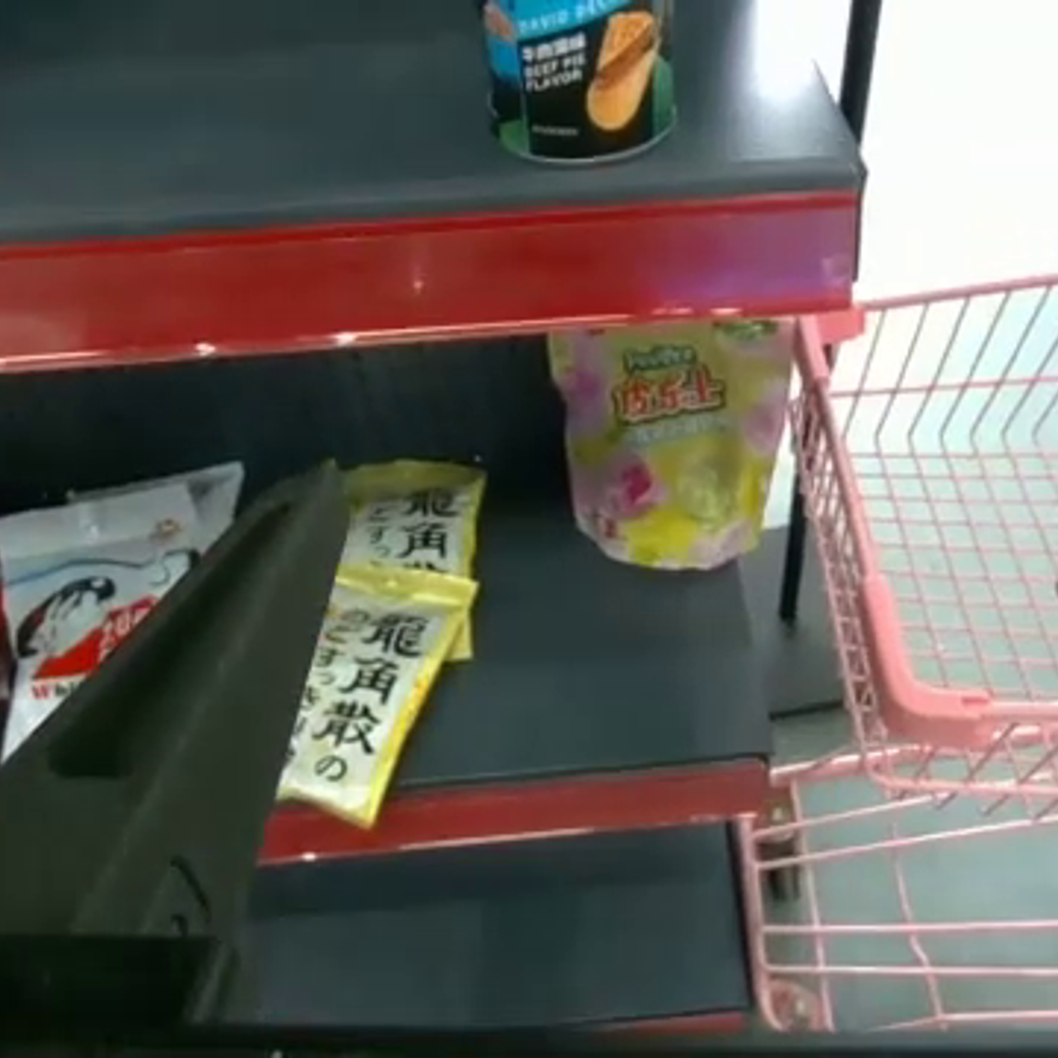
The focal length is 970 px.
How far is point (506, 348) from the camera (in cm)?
73.8
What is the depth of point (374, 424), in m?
0.78
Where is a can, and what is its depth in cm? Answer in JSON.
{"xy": [577, 54], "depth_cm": 30.0}
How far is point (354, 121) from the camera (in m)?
0.35
